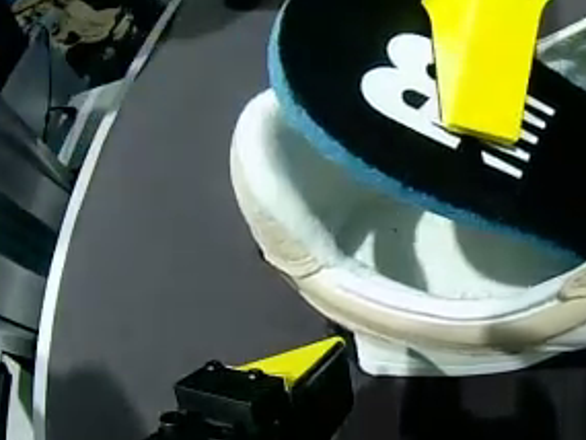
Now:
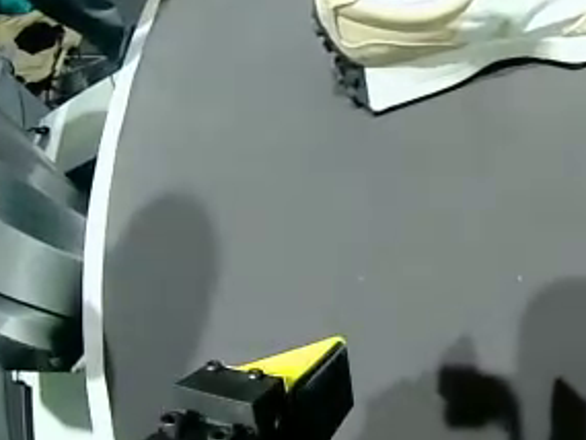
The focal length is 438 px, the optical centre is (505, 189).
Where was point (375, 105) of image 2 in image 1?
[366, 368]
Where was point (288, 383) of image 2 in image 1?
on the gripper
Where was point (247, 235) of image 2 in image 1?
out of view
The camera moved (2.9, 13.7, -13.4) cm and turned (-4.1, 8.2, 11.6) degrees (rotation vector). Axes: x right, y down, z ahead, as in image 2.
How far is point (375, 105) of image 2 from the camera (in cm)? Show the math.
Match in image 1: (366, 368)
Lens distortion: too large to triangulate
Estimated depth ≈ 29.7 cm
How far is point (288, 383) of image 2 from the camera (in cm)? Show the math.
Match in image 1: it moves with the camera, so can't triangulate
Estimated depth ≈ 7.5 cm
